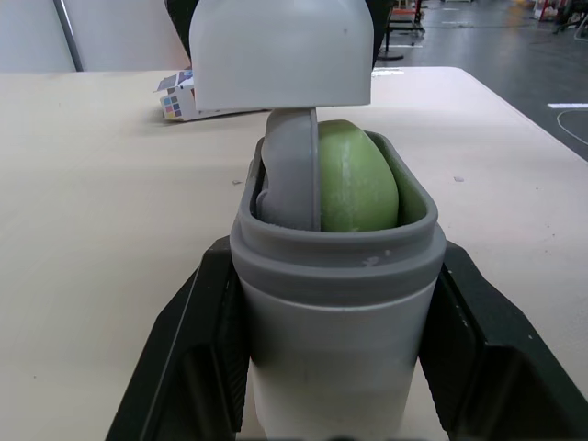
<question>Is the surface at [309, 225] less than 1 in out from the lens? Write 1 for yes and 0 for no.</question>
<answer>0</answer>
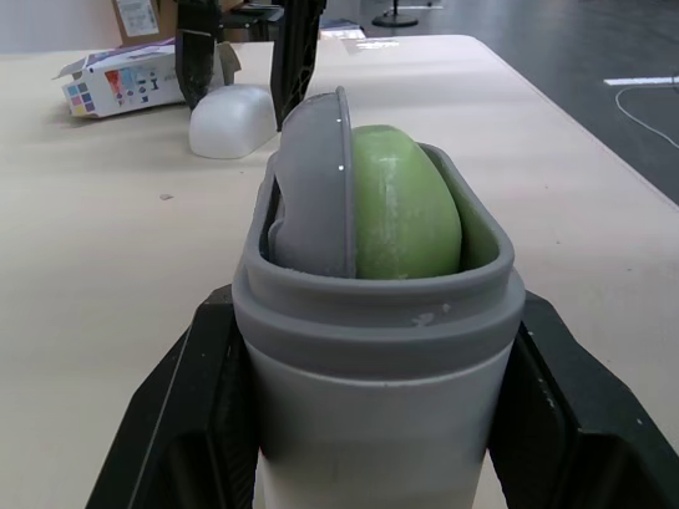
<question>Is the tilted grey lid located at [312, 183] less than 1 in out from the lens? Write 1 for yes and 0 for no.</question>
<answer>0</answer>
